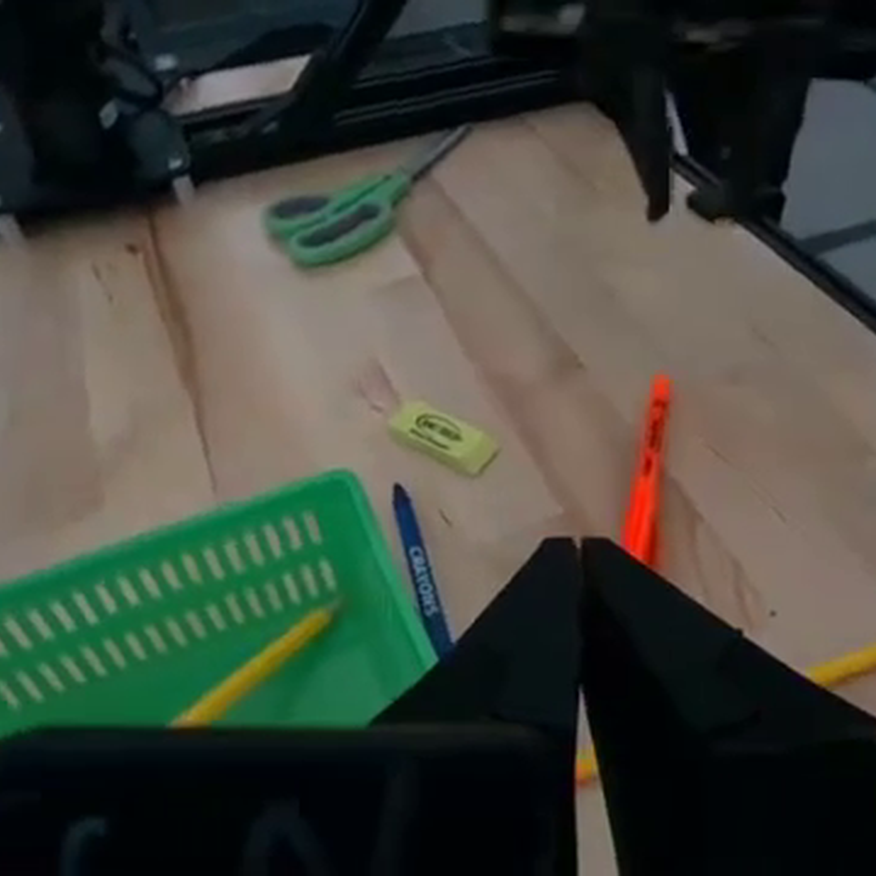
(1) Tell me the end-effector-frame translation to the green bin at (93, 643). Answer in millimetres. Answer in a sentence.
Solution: In the end effector's own frame, reaching the green bin at (93, 643) takes a move of 156mm left, 100mm down and 132mm forward.
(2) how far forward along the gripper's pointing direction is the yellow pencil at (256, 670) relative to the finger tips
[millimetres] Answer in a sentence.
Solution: The approach-axis offset between the TCP and the yellow pencil at (256, 670) is 127mm.
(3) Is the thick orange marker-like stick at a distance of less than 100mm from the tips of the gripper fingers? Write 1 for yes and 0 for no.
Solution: 0
